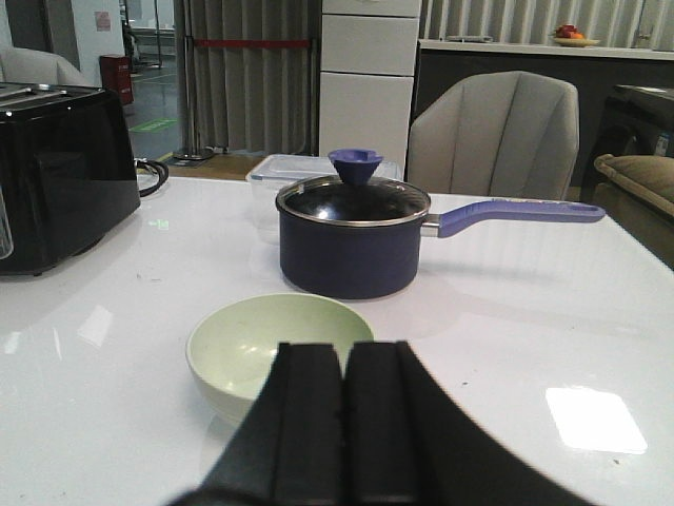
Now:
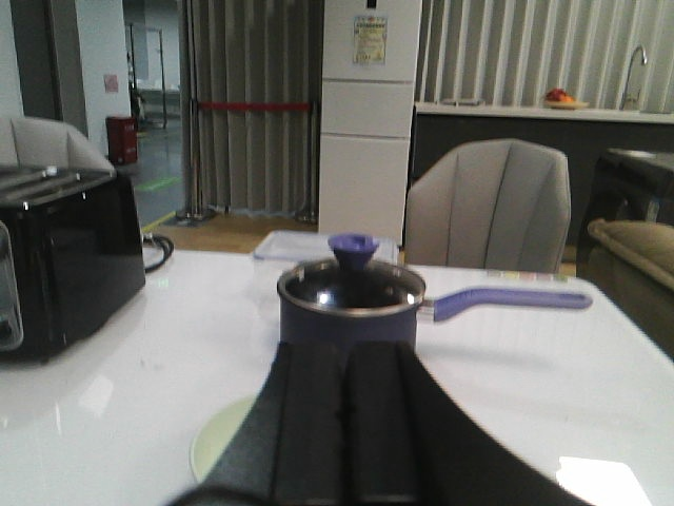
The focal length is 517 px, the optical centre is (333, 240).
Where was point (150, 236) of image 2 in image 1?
[143, 161]
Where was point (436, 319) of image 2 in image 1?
[440, 236]
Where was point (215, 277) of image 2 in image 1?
[212, 201]
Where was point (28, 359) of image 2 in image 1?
[20, 271]
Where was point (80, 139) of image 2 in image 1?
[71, 71]
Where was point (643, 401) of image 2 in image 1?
[651, 313]
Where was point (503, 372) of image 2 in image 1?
[508, 287]
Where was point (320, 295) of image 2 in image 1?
[321, 208]
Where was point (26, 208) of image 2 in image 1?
[9, 115]
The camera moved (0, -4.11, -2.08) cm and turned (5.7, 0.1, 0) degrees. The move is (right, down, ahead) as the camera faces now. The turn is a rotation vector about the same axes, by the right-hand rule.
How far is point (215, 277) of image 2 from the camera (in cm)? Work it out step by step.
Same point in image 1: (212, 201)
Lens distortion: small
Corrected for the turn = (212, 201) rotated by (-5.7, -0.1, 0) degrees = (211, 253)
Parallax in y = 253 − 277 = -24 px
Pixels from centre = 253 − 240 = 13 px
Depth = (focal length × move down − pixels from centre × move ahead) / parallax = (517 × (-4.11) − 13 × (-2.08)) / (-24) = (-2124.87 − (-27.04)) / (-24) = -2097.83 / (-24) = 87.4 cm
